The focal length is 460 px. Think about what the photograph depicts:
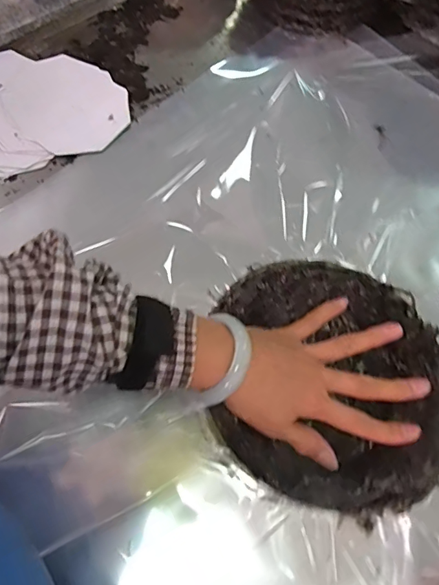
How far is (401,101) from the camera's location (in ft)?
2.263

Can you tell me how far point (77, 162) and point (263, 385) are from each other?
36.9 cm

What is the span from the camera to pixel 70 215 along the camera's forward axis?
1.754 ft

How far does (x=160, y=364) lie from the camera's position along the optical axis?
0.331m

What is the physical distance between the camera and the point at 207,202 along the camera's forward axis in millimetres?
457

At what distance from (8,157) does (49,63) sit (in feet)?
0.533

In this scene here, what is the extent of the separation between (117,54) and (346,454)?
0.580 metres

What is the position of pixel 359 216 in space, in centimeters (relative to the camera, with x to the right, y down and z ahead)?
(14.1, -7.9, 48.7)

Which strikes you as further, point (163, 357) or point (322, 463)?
point (322, 463)

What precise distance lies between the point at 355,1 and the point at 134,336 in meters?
0.591

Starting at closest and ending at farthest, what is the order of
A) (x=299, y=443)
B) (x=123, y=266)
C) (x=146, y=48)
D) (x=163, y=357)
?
1. (x=163, y=357)
2. (x=299, y=443)
3. (x=123, y=266)
4. (x=146, y=48)

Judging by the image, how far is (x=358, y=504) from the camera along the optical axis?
0.363 meters

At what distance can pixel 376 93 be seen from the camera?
0.685 meters

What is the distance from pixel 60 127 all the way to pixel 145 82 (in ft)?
0.460

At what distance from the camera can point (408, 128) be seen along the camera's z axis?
2.358 ft

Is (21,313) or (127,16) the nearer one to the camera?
(21,313)

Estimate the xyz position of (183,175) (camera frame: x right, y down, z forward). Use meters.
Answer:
(-0.035, -0.113, 0.436)

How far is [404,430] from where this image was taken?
0.394m

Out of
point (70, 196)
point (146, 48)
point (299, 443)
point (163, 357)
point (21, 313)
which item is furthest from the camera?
point (146, 48)

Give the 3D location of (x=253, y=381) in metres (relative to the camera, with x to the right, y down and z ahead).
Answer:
(0.024, 0.065, 0.358)

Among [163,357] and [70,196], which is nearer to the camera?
[163,357]

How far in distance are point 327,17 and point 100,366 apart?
0.603 meters

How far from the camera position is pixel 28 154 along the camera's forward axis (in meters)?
0.557
